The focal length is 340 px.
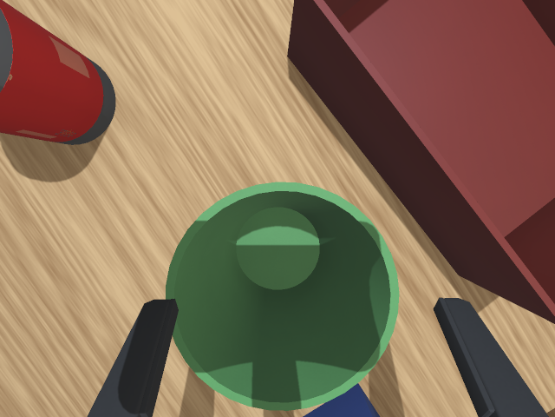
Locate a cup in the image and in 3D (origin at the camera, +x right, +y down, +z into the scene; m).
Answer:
[283, 296], at (0.003, 0.051, 0.196)

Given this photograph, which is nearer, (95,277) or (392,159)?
(392,159)

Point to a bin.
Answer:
(465, 109)

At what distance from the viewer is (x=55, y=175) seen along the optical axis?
20.2cm

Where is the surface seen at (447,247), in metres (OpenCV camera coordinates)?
(0.095, 0.022, 0.191)

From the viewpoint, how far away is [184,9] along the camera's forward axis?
0.20 m

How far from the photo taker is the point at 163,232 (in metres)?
0.20

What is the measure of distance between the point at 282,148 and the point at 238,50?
62mm

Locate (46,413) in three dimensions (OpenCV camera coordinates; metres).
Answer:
(-0.145, 0.128, 0.213)

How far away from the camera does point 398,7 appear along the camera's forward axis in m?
0.20

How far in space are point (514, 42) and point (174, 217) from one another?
0.734 ft

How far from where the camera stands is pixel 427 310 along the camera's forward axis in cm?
21.2

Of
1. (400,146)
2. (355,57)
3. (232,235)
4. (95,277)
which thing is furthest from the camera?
(95,277)

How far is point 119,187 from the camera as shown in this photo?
0.665 feet

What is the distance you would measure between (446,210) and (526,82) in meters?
0.11

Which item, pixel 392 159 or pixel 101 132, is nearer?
pixel 392 159

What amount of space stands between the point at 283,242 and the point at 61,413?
0.18 m

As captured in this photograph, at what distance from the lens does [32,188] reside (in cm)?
20.2

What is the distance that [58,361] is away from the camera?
0.691 feet
